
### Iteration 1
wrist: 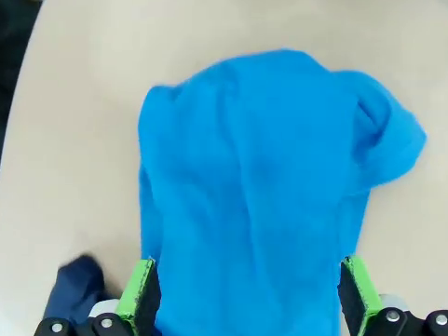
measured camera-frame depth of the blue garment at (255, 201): 24.7 cm
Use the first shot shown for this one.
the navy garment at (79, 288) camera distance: 29.0 cm

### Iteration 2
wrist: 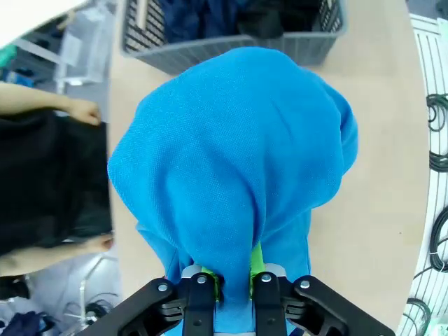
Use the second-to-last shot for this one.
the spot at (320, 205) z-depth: 25.7 cm
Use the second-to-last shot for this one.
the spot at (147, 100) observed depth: 25.3 cm
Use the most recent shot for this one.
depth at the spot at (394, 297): 35.5 cm
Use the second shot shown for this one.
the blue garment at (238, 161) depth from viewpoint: 10.2 cm
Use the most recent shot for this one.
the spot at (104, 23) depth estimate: 133.5 cm
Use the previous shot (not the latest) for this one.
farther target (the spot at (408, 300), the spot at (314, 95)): the spot at (408, 300)
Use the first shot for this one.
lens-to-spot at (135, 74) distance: 30.9 cm
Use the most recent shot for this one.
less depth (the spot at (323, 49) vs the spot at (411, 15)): the spot at (323, 49)
